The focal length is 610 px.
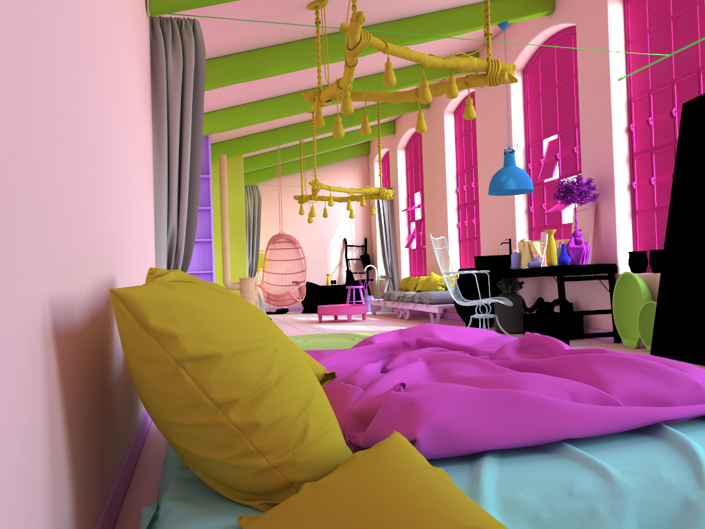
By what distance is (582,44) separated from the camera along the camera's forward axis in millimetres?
6745

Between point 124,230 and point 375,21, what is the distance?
4912mm

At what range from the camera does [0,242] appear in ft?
3.13

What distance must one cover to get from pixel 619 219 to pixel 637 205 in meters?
0.22

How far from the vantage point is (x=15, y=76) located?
106 centimetres

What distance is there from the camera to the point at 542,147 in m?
7.98

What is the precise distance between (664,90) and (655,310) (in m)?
2.19

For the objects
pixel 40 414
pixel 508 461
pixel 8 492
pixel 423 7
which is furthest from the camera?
pixel 423 7

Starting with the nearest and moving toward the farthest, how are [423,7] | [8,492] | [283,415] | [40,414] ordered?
1. [8,492]
2. [40,414]
3. [283,415]
4. [423,7]

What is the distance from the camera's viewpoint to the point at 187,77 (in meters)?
4.51

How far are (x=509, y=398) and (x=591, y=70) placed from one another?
5848 millimetres

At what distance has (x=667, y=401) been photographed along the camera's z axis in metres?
2.06

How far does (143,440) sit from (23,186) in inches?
84.8

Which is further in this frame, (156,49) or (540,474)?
(156,49)

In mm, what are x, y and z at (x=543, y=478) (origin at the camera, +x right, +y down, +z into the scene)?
(505, 546, 1613)

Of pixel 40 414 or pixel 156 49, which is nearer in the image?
pixel 40 414

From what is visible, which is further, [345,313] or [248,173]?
[248,173]

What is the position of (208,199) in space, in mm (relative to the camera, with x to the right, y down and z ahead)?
(-2175, -1087, 9207)

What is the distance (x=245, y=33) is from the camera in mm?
5866

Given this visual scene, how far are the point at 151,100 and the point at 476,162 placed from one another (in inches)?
256

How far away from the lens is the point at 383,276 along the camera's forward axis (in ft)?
46.7

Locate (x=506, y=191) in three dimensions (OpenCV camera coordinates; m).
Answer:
(1.86, -0.96, 7.39)

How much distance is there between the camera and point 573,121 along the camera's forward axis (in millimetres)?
7327
